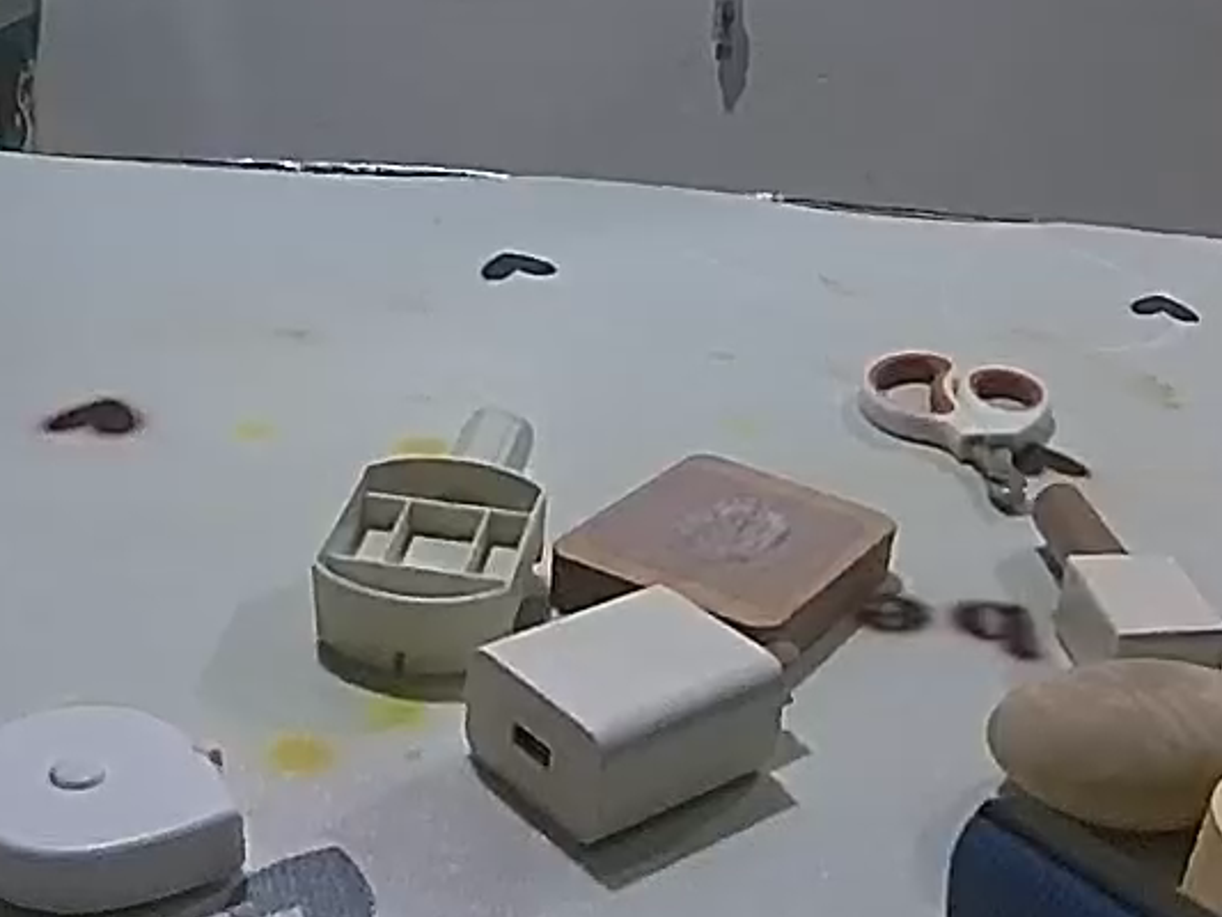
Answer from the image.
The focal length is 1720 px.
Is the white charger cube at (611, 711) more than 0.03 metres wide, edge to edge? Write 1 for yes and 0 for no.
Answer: 1
